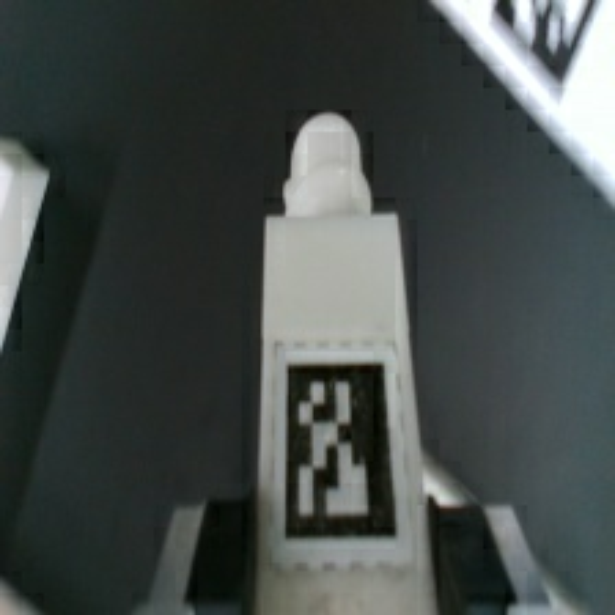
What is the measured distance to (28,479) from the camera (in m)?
0.27

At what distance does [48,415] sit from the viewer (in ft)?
0.86

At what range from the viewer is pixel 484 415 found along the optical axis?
0.26 meters

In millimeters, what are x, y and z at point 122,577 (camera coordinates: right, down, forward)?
(-118, 96, 270)

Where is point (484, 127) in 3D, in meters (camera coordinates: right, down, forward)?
(0.097, -0.055, 0.244)

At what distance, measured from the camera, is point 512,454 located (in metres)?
0.26

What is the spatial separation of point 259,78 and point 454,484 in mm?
177

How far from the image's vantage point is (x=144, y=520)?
0.27m

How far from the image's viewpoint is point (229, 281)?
254mm

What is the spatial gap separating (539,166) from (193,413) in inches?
8.49

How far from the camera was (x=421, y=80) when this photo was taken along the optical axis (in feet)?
0.80

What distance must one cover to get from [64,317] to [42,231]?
30 millimetres

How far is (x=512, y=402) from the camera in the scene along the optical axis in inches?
10.08

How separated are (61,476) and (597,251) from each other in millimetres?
325

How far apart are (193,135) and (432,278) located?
14.5 cm

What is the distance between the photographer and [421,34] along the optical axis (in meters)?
0.24

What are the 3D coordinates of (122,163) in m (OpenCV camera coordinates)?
(-0.109, -0.045, 0.249)

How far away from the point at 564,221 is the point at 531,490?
0.298 ft
